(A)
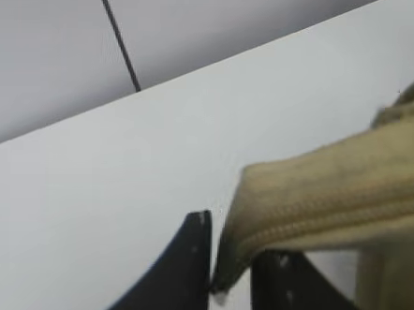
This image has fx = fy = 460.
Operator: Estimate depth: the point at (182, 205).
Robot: The depth is 35.6 centimeters.
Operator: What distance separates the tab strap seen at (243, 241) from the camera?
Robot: Maybe 9.8 centimeters.
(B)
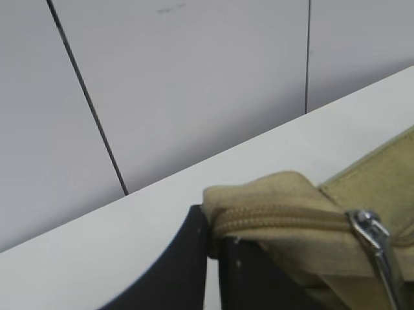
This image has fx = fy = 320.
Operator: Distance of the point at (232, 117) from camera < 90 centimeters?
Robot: yes
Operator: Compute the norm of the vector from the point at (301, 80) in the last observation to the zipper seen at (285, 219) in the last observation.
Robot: Around 52.5 centimeters, point to point.
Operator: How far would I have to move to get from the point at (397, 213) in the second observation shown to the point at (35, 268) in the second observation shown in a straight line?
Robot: Straight line: 38.8 centimeters.
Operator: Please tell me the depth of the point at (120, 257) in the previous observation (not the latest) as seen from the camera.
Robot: That's 33.5 centimeters.
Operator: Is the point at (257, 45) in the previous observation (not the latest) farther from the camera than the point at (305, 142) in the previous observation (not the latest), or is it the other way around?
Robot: It would be the point at (257, 45) in the previous observation (not the latest).
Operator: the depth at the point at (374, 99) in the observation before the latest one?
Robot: The camera is 40.0 centimeters from the point at (374, 99) in the observation before the latest one.
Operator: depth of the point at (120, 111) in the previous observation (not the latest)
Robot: I'd estimate 44.0 centimeters.
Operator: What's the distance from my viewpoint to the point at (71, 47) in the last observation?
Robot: Depth: 36.5 centimeters.
